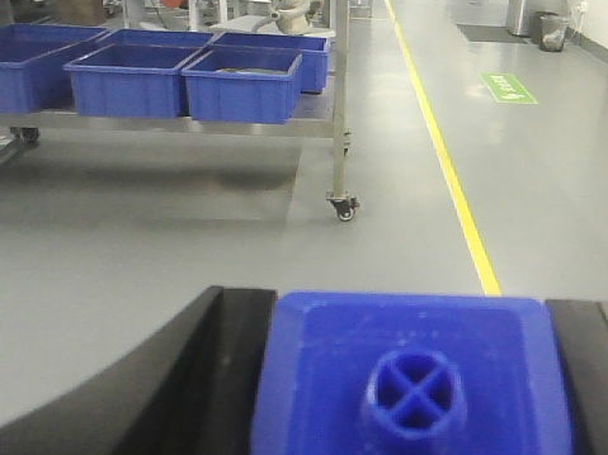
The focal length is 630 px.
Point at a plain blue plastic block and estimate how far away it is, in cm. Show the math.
Location: (415, 406)
Edges: (255, 413), (568, 413)
Apparent size = 568 - 255 = 313 px
Real size ≈ 4.1 cm
Distance = focal length · real size / apparent size = 630 · 4.1 / 313 = 8.3 cm
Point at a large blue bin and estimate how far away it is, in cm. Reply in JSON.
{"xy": [119, 80], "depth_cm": 182.6}
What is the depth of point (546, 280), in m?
2.014
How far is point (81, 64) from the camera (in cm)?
198.6
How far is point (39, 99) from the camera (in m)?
2.050
